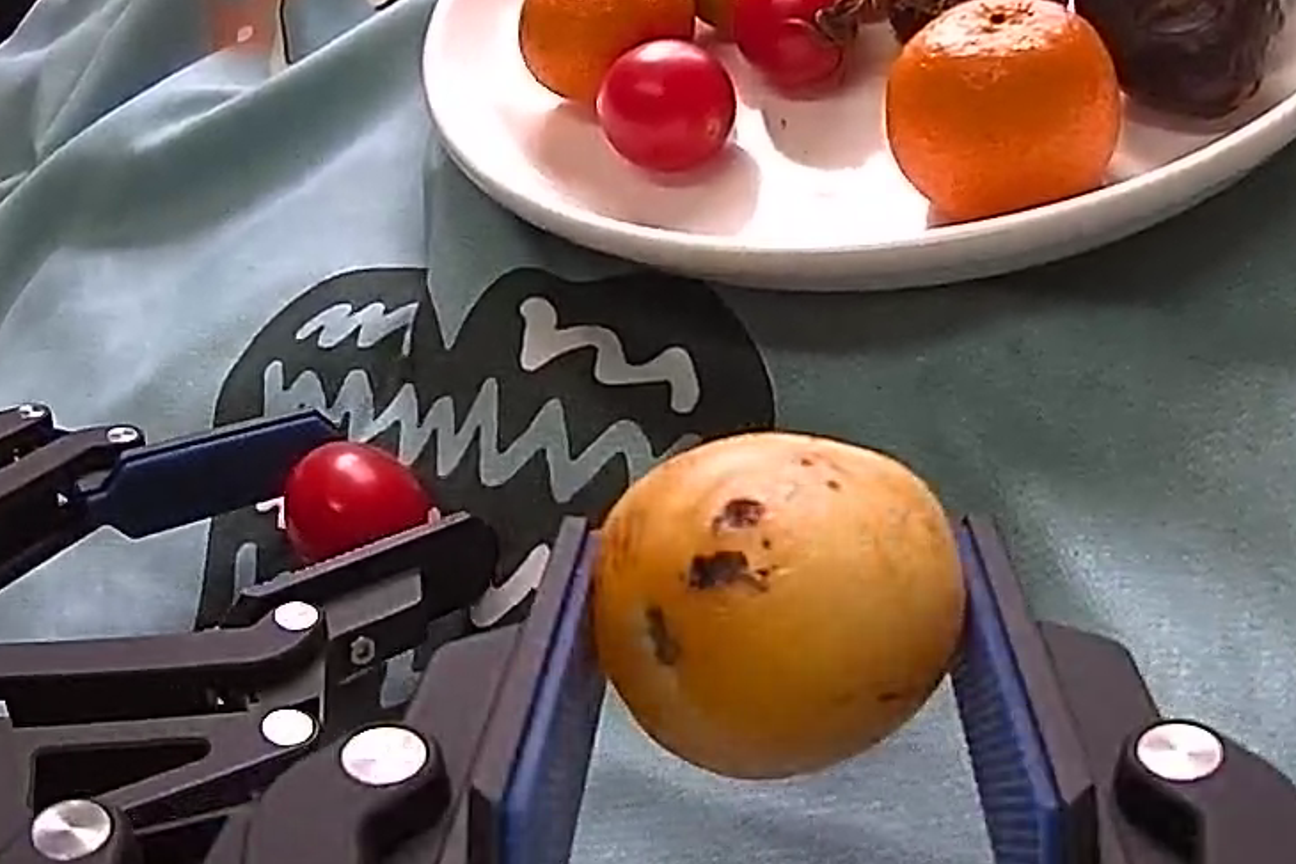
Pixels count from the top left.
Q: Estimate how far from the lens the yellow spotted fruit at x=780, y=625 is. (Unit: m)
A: From the viewpoint of this photo, the yellow spotted fruit at x=780, y=625 is 0.099 meters away.
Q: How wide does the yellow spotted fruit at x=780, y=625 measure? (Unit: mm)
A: The yellow spotted fruit at x=780, y=625 measures 38 millimeters across.
